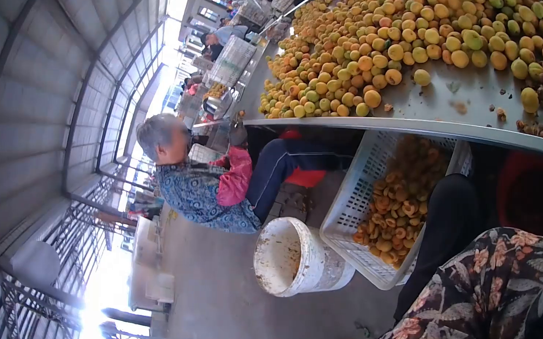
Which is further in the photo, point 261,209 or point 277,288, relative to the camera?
point 261,209

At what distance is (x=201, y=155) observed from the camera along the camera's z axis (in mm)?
2008

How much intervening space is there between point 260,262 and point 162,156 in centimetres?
61.9

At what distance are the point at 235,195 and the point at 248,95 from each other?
858mm

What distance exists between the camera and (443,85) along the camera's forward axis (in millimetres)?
397

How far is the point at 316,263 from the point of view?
0.72 metres

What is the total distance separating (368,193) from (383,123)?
11.42 inches

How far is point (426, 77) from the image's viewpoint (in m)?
0.43

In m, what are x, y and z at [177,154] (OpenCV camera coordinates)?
(-0.393, -0.064, 0.889)

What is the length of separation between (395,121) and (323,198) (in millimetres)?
684

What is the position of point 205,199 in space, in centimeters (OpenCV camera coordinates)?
(-26.6, 11.8, 88.1)

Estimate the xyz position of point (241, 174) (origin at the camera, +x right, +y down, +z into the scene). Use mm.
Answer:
(-123, 19, 929)

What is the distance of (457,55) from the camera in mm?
342

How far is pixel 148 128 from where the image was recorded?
811 millimetres

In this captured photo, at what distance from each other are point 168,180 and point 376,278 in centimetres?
81.3

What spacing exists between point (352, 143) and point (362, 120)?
423mm

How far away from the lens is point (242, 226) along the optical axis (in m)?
1.00

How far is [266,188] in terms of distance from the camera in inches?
36.58

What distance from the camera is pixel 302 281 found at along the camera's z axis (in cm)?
69.2
